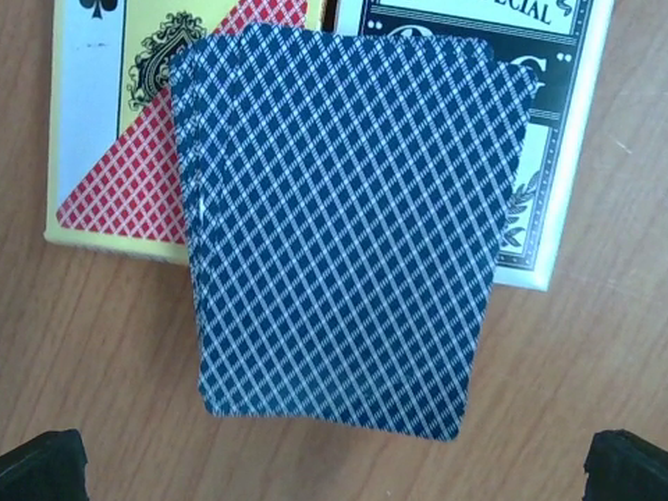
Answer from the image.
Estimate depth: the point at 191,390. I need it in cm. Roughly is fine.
16 centimetres
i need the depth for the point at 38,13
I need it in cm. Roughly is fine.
15 centimetres
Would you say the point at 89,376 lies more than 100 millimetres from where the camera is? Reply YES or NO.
YES
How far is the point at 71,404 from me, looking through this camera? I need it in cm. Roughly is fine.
17 centimetres
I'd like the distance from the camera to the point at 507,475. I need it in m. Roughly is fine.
0.16 metres
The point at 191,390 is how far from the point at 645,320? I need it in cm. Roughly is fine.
14 centimetres
